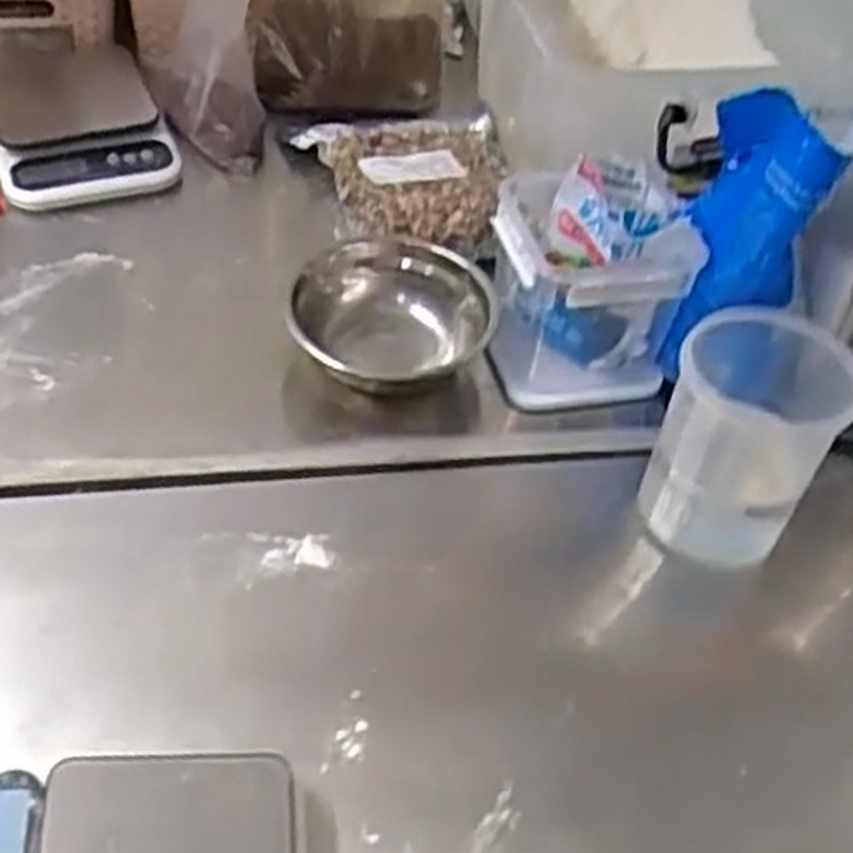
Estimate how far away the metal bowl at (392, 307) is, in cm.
80.6
